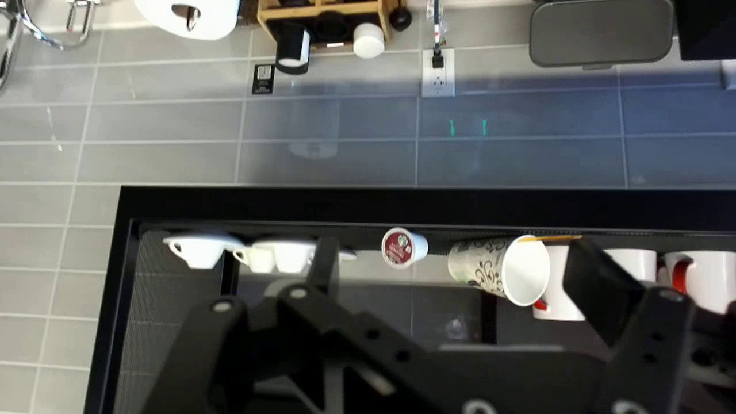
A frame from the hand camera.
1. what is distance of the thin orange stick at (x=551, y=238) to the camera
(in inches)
20.2 inches.
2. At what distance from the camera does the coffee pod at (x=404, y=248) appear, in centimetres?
51.2 centimetres.
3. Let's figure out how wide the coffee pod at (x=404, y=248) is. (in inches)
2.2 inches.
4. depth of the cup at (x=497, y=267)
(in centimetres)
50.7 centimetres.
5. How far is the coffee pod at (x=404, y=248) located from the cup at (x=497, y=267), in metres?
0.114 metres.
